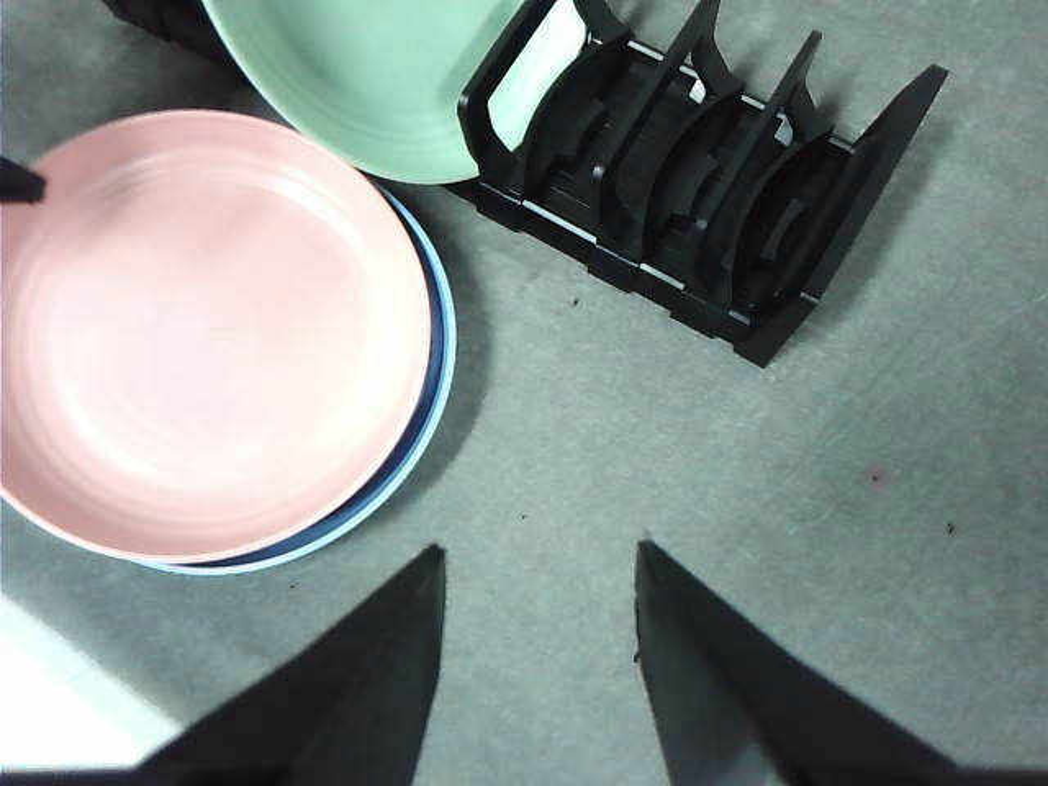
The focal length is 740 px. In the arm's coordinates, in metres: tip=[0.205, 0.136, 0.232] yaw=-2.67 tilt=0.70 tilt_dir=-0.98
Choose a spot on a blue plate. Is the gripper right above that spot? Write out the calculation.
Blue plate: at (420, 429)
Going straight down, the gripper lands at: (580, 614)
Offset right in the picture ≈ -0.070 m
Offset up in the picture ≈ 0.077 m
Picture right, in the arm's axes = (cos(yaw), sin(yaw)) = (cos(-2.67), sin(-2.67)) = (-0.891, -0.454)
Picture up, in the arm's axes = (-sin(yaw), cos(yaw)) = (0.454, -0.891)
Move = offset right * picture right + offset up * picture up = -0.070 * (-0.891, -0.454) + 0.077 * (0.454, -0.891) = (0.097, -0.037) m
New position = tip + move = (0.205, 0.136) + (0.097, -0.037) = (0.302, 0.099) m
Length of the move = sqrt(0.097^2 + (-0.037)^2) = 0.104 m
Lined up (within 0.02 m)? 0.104 >= 0.02, so no
